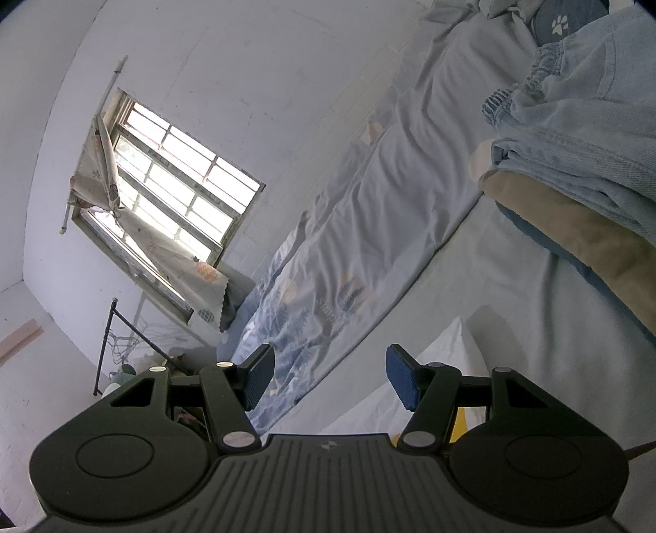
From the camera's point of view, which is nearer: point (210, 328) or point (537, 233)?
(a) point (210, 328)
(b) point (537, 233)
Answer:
(b)
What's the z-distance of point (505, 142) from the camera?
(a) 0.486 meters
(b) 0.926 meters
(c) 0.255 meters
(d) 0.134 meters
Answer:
(c)
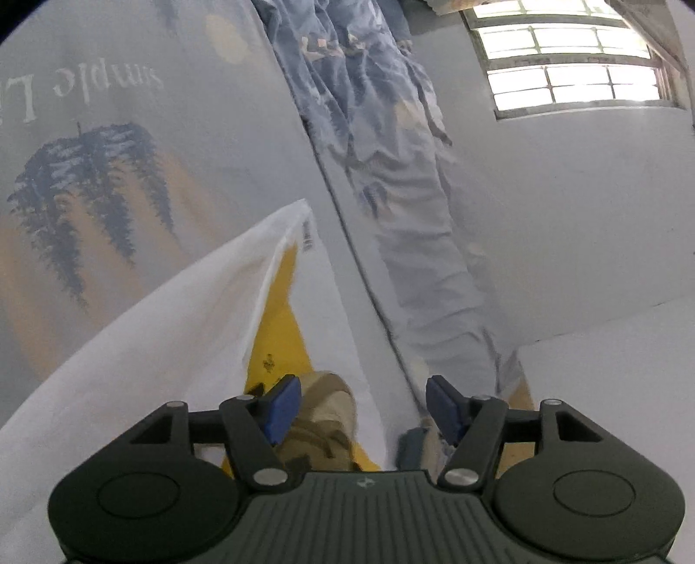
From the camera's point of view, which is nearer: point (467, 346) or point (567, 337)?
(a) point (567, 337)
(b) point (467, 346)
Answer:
(b)
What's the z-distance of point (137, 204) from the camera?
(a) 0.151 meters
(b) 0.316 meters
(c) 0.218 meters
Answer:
(a)
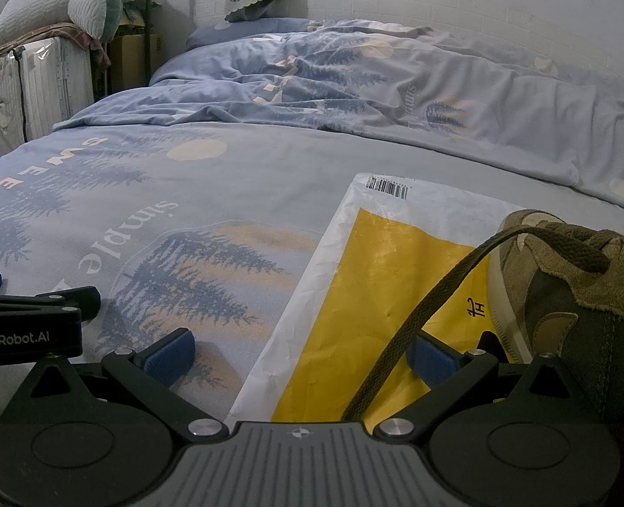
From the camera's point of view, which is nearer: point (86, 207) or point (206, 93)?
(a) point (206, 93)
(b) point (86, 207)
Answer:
(b)
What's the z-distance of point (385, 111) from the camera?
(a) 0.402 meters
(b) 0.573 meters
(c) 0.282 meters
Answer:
(b)
